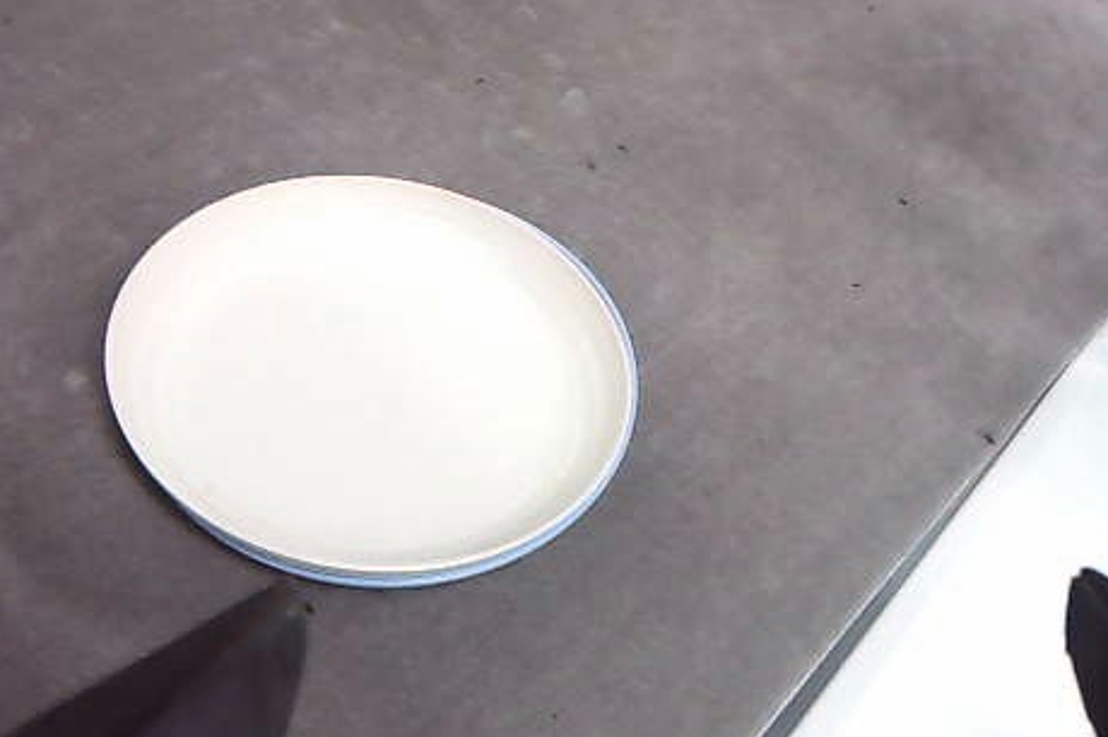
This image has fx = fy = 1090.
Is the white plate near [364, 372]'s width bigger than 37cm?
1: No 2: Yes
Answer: 1
